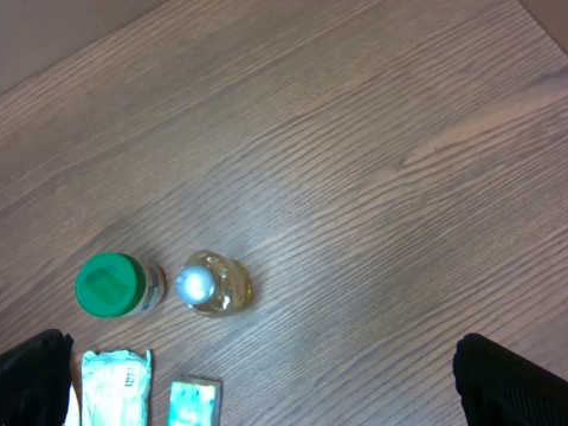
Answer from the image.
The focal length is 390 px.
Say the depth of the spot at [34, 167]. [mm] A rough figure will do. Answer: I'd estimate 503 millimeters.
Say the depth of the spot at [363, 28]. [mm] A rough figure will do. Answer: I'd estimate 518 millimeters.
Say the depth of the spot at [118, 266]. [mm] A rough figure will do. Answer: I'd estimate 384 millimeters.
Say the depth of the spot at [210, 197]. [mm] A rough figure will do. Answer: I'd estimate 482 millimeters.
